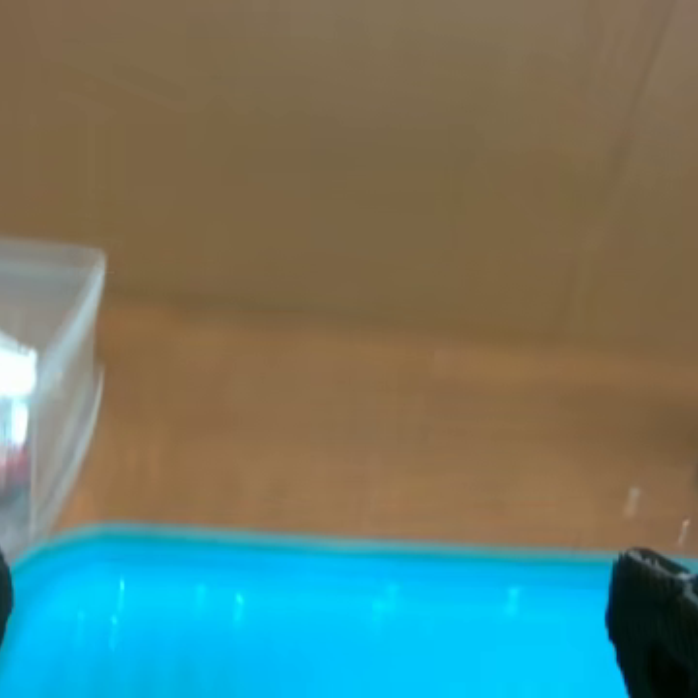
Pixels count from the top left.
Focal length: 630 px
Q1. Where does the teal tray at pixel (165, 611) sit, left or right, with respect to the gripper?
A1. left

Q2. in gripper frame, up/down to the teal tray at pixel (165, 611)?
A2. 17.0 cm down

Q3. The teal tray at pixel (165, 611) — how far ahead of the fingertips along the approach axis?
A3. 14.2 cm

